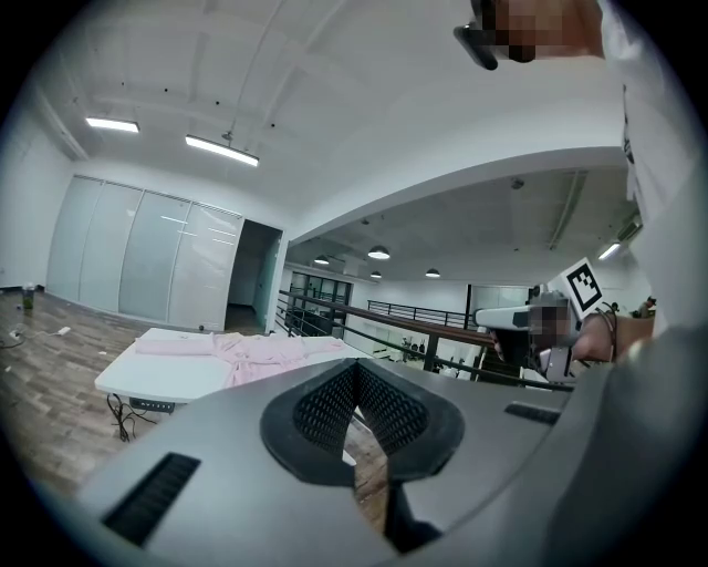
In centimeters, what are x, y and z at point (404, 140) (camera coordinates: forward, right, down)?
(145.5, 54.8, -148.8)

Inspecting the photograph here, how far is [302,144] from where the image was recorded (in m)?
2.485

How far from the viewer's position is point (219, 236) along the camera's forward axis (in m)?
2.633

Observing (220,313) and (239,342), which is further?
(220,313)

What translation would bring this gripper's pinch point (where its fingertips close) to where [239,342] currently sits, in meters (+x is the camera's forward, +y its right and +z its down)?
(0.631, -0.609, 0.292)

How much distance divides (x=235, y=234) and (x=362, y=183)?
2.643 m

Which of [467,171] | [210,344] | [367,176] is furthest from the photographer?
[367,176]

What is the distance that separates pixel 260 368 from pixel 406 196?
169.7 centimetres

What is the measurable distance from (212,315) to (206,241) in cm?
138.9

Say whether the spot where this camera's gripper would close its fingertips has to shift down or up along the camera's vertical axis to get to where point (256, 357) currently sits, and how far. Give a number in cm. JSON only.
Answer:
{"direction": "down", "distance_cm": 30.2}

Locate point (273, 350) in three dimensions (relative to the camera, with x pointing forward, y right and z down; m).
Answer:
(0.760, -0.408, 0.374)

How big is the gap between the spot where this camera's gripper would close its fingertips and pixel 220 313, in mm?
3691

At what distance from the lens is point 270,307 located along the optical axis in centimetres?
329.8

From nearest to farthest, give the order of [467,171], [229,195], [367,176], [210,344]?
[210,344]
[467,171]
[367,176]
[229,195]

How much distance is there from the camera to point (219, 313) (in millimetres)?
2658

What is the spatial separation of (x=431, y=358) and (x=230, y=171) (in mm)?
4364

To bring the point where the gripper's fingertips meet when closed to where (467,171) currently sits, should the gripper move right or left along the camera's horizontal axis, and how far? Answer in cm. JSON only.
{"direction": "right", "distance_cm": 84.0}

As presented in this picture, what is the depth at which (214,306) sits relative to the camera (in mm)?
2594

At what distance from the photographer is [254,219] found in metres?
3.039

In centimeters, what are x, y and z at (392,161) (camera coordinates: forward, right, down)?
(154.8, 41.3, -125.0)

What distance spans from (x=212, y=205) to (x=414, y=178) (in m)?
3.478

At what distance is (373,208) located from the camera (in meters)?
1.799

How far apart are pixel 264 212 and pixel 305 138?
5.503ft

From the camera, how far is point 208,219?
2463mm

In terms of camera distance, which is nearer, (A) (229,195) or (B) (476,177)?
(B) (476,177)

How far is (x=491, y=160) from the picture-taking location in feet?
2.643

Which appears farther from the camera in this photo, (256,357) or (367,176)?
(367,176)
